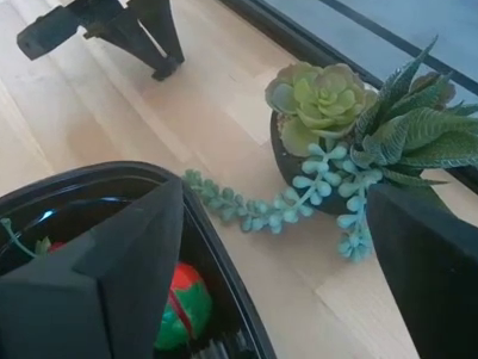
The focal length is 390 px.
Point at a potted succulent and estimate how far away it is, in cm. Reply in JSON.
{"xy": [359, 138], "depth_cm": 21.8}
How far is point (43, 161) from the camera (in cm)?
30.0
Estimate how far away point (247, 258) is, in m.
0.254
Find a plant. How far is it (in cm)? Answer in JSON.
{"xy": [318, 97], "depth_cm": 23.8}
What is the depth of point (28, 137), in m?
0.314
